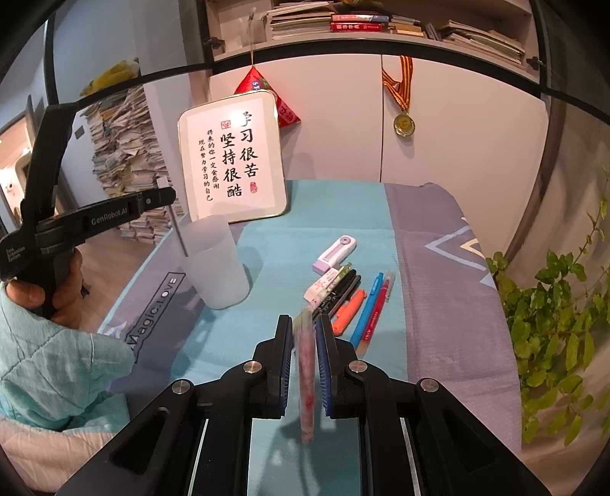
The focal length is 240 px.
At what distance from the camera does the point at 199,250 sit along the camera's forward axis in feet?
0.885

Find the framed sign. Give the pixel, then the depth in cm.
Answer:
[235,158], 38.1 cm

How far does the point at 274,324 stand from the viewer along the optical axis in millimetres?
263

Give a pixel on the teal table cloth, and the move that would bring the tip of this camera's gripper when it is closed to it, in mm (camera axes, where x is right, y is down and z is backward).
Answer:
(267, 237), offset (-59, -75, -250)

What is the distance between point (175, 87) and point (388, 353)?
0.862 meters

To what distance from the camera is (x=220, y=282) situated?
0.836 feet

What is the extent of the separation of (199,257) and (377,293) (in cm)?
20.4

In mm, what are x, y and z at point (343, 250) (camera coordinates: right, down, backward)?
(55, -14, -321)

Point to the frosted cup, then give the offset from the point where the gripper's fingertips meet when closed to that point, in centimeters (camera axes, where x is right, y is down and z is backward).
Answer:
(215, 261), offset (-9.2, -3.5, -10.6)

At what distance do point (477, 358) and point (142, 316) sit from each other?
438 mm

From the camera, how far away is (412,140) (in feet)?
1.757

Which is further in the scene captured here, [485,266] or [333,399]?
[485,266]

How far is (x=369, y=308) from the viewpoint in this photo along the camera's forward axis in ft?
0.837

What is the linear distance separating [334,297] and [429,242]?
188 millimetres

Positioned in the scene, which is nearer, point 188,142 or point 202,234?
point 202,234

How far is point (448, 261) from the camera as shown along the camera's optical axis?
30.1 centimetres

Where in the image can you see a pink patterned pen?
[307,378]

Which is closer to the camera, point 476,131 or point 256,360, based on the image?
point 256,360

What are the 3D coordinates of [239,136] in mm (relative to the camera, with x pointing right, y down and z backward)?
(-113, -221, -368)

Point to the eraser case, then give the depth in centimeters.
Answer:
(336,254), 31.6 centimeters

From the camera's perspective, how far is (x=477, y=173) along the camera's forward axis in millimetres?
521

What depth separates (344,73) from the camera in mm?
460
